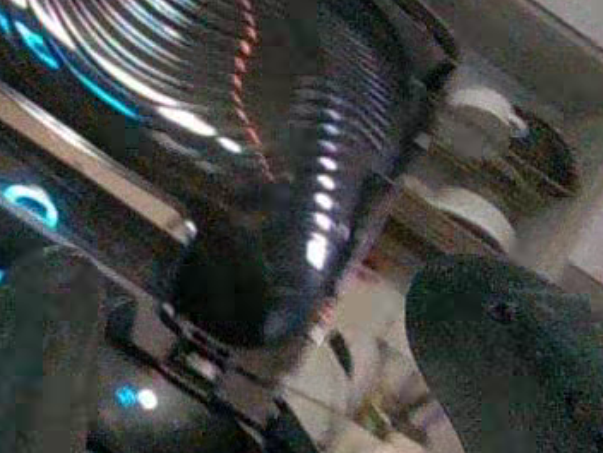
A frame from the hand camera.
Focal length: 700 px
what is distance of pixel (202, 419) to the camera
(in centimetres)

The depth is 50.0 centimetres.

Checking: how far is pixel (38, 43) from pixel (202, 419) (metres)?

Straight line: 0.292 metres.

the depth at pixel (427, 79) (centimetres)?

The depth is 60.0 centimetres.

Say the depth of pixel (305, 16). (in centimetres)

Estimated at 53.1 centimetres.

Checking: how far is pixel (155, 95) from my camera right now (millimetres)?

Estimated at 483 millimetres.

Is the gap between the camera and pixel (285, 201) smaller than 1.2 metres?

Yes.

